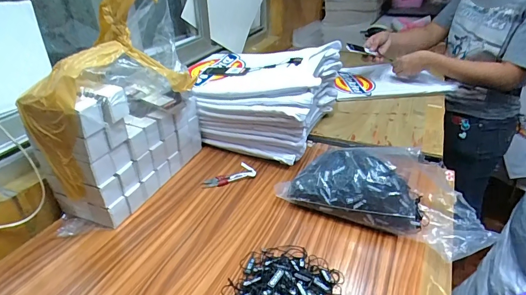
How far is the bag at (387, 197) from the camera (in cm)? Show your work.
Opposite edges: (306, 165), (499, 236)
Actual size ≈ 34.0 cm
Size in pixels = √((499 − 306)² + (236 − 165)²) = 206 px
Focal length ≈ 350 px
Distance = focal length × actual size / size in pixels = 350 × 34.0 / 206 = 57.8 cm
